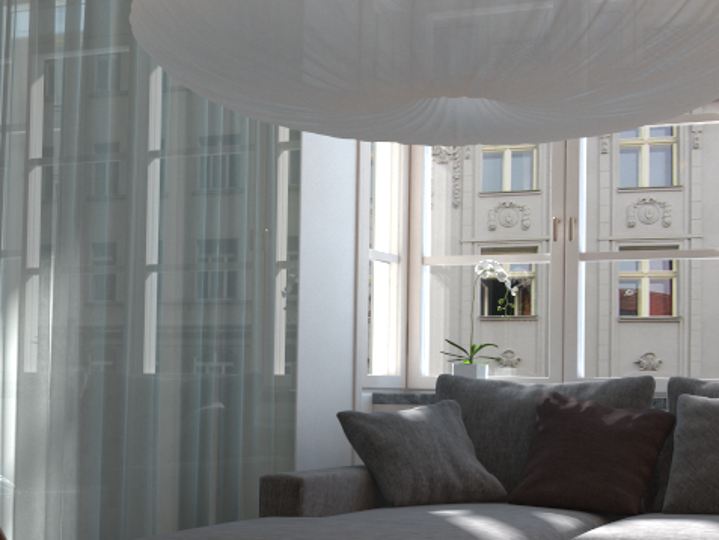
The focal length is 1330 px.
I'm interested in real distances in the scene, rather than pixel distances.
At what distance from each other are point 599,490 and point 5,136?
7.01 ft

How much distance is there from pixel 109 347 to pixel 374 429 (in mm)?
1080

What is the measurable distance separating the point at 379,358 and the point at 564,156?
111ft

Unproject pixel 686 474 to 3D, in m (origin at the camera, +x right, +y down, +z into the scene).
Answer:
(1.05, 0.65, 4.20)

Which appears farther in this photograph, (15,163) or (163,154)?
(163,154)

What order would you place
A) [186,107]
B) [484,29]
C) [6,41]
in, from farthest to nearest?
[186,107]
[6,41]
[484,29]

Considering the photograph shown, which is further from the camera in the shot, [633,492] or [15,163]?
[633,492]

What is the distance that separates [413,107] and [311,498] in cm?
146

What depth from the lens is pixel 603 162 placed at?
63.4m

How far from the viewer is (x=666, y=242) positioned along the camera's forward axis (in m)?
61.5

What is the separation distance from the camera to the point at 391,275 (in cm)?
2323

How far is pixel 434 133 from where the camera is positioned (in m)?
3.30

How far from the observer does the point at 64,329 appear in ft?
11.9

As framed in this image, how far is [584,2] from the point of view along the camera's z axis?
2.46 meters

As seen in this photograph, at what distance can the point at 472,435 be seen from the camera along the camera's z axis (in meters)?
4.70

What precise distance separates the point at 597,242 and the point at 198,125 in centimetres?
6023

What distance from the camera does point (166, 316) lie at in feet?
13.3

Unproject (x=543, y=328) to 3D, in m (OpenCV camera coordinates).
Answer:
(8.94, 2.83, 64.32)

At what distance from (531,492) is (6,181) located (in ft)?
6.51

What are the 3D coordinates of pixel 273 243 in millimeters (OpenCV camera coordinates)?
(-295, -89, 4646)

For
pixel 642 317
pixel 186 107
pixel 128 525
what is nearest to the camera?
pixel 128 525

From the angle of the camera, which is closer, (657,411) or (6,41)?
(6,41)

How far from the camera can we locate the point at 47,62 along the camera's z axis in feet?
11.8
